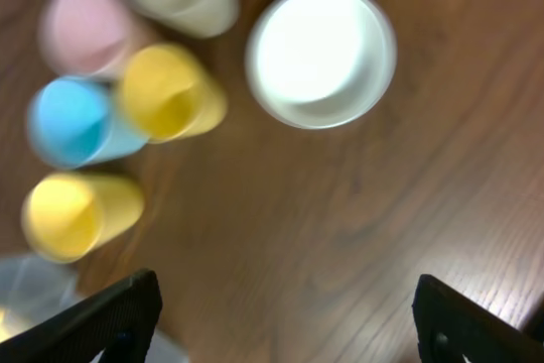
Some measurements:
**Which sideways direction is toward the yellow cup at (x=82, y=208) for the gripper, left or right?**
Left.

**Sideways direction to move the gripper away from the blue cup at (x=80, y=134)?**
Right.

